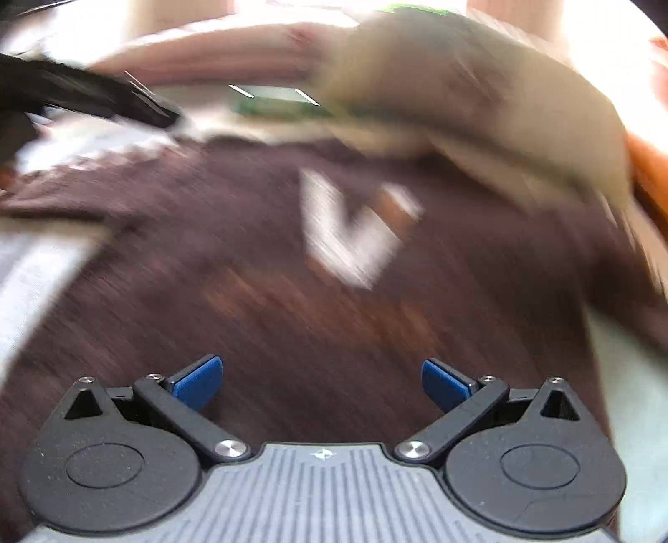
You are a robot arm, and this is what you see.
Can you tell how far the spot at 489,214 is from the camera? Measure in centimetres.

approximately 24.3 centimetres

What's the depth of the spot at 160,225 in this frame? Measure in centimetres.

approximately 22.8 centimetres

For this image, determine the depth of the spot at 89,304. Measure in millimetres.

approximately 170 millimetres

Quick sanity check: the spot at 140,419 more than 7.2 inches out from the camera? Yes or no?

no

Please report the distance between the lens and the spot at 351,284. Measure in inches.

approximately 7.6 inches

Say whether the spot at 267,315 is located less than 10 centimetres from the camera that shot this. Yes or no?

no

